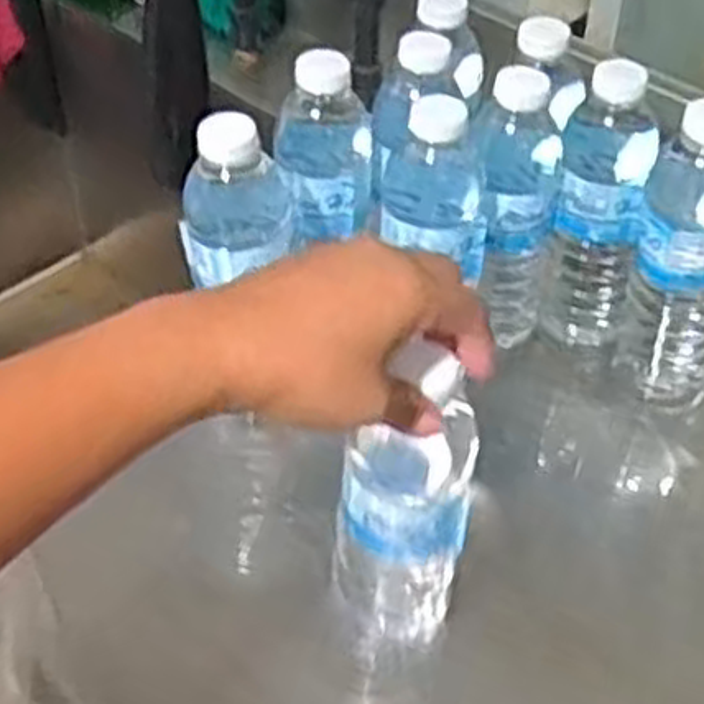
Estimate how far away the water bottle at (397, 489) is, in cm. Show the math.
Edges: (425, 338), (382, 636)
Actual size ~ 14.4 cm
Size in the image = sqrt((425 - 382)**2 + (636 - 338)**2) = 301 px
Focal length ~ 1160 px
Depth = focal length * actual size / size in the image = 1160 * 14.4 / 301 = 55.5 cm
